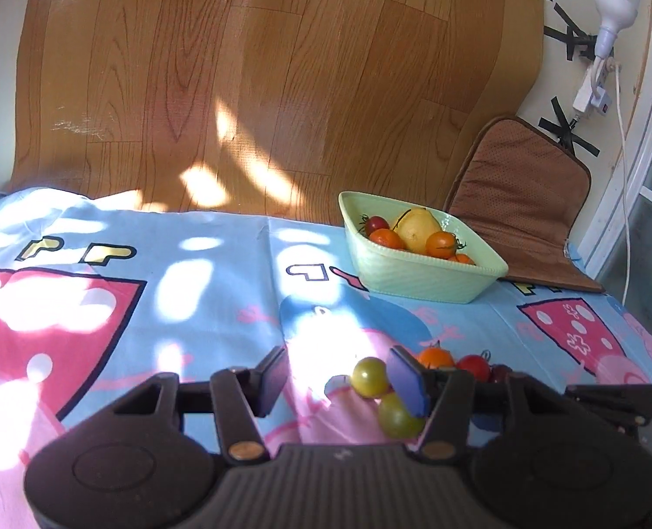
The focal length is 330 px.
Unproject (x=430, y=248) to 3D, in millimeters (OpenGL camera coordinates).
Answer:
(109, 18, -328)

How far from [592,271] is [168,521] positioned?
2.914 ft

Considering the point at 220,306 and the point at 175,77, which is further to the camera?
the point at 175,77

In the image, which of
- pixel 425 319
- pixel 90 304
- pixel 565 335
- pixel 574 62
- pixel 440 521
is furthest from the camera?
pixel 574 62

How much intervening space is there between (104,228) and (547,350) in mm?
487

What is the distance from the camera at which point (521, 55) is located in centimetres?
33.8

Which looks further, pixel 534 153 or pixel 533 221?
pixel 533 221

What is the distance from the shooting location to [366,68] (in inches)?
13.64

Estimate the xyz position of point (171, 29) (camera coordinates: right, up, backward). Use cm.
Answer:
(-18.7, 28.0, -27.8)

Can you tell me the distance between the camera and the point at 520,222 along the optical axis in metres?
0.53

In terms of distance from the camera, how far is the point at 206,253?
0.965 ft

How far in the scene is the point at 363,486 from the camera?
0.05 m

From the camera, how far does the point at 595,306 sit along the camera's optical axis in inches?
15.77

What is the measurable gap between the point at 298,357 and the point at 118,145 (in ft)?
1.19

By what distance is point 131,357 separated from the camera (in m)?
0.17

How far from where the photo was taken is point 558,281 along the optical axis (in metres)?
0.42

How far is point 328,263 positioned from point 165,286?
156 millimetres

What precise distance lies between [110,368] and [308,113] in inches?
13.81

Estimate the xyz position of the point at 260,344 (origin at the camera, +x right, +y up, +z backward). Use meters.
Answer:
(-0.045, -0.054, -0.213)

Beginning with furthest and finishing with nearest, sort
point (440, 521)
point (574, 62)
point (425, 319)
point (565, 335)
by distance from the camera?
1. point (574, 62)
2. point (565, 335)
3. point (425, 319)
4. point (440, 521)

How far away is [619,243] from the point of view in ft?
1.76

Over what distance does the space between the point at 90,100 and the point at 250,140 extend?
0.23 metres

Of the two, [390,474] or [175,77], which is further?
[175,77]
